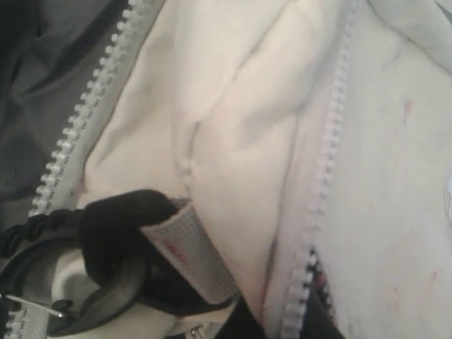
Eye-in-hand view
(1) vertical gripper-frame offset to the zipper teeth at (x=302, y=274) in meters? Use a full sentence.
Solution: From the hand camera's perspective, the zipper teeth at (x=302, y=274) is offset from the gripper centerline by 0.021 m up.
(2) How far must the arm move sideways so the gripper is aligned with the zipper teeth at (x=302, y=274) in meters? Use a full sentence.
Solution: Relative to the jaws, the side-to-side position of the zipper teeth at (x=302, y=274) is 0.005 m right.
